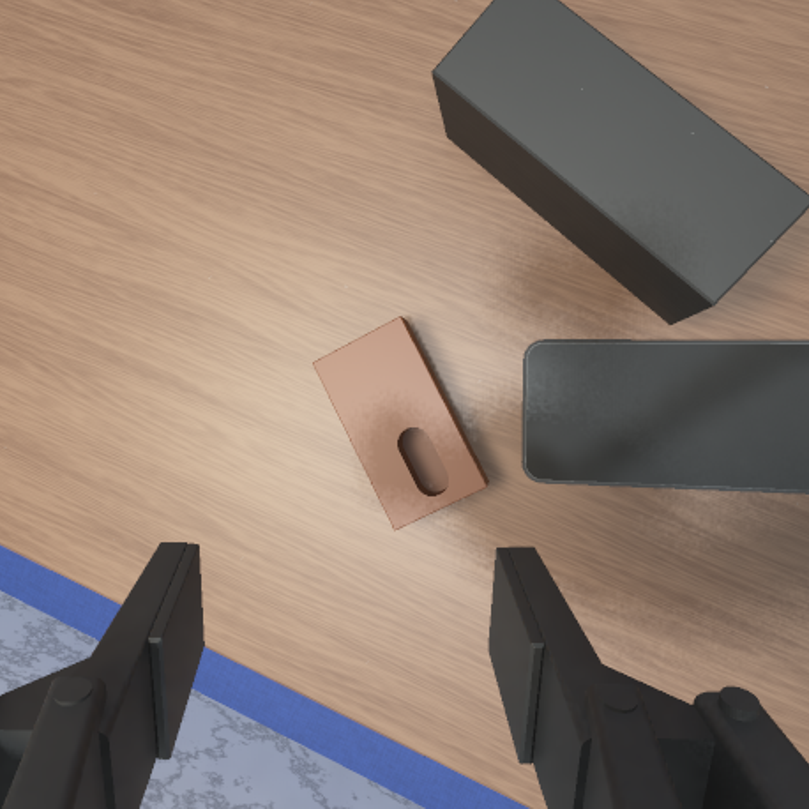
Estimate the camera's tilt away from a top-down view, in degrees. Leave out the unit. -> 8
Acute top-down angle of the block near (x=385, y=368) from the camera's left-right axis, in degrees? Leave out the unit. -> 63
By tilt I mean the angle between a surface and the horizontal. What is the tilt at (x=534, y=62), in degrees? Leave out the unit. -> 0
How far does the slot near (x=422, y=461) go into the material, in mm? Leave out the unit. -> 18
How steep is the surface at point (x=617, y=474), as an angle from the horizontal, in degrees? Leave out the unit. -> 2
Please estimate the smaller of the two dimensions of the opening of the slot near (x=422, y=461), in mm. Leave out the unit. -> 16
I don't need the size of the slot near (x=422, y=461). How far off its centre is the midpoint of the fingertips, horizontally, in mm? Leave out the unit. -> 12
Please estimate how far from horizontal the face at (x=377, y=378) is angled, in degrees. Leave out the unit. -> 0
